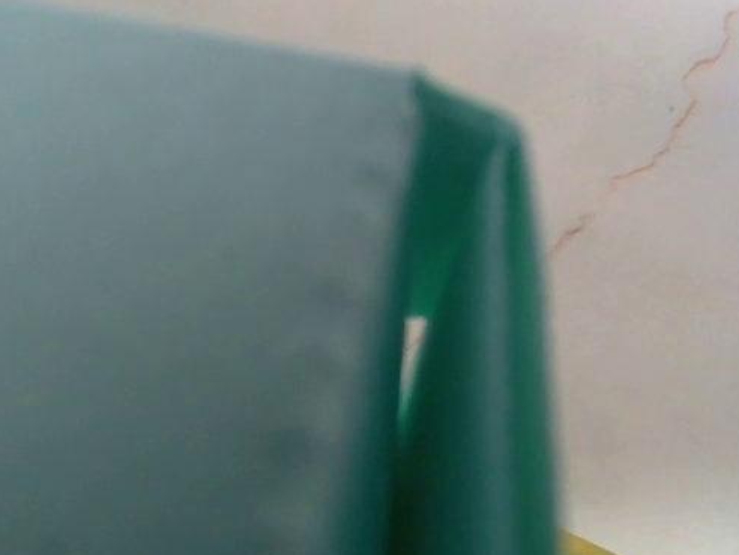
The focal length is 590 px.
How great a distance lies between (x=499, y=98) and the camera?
0.479 ft

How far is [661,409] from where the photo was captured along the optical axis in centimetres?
13.8

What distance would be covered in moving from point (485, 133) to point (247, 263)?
65mm

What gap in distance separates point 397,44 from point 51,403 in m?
0.11

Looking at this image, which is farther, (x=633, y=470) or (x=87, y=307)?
(x=633, y=470)

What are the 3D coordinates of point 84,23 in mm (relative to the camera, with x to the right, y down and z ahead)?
(-67, -60, 137)

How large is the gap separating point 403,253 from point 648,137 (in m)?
0.07

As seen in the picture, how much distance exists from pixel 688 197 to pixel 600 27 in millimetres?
49

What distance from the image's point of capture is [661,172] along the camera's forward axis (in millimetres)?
148

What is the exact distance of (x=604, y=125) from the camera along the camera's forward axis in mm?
148

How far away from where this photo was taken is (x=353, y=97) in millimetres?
141

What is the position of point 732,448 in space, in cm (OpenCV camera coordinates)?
(8.4, 4.0, 13.8)

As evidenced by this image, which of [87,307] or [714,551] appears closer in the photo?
[87,307]

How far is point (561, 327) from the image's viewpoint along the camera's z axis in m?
0.14

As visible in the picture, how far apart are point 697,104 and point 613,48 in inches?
1.01

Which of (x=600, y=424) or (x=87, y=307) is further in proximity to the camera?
(x=600, y=424)

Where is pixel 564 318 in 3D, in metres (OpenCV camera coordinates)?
(0.045, 0.010, 0.139)

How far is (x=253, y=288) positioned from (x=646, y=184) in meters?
0.10

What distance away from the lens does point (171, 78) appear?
13.6 cm

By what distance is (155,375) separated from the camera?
0.362 feet

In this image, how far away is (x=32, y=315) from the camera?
11.1cm
